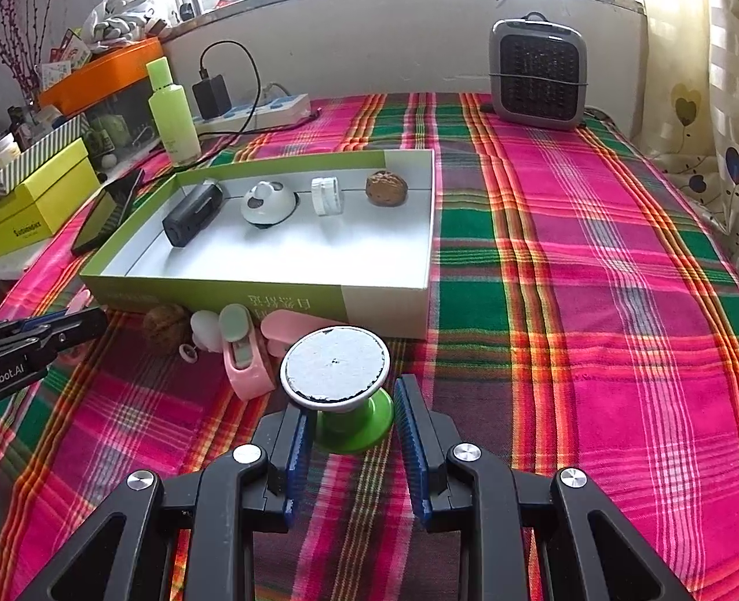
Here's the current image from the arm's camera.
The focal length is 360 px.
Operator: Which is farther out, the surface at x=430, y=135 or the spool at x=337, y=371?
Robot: The surface at x=430, y=135
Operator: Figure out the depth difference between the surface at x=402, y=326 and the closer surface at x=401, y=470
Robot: 3.6 centimetres
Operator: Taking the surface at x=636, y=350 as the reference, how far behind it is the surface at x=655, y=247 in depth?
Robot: 5.0 centimetres
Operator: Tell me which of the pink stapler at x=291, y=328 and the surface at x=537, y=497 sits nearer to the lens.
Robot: The surface at x=537, y=497
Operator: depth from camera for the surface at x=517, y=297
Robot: 18.5 centimetres
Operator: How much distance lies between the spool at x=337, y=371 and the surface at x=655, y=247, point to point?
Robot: 24.9 centimetres
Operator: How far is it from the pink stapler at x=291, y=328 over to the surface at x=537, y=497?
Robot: 12.4 centimetres
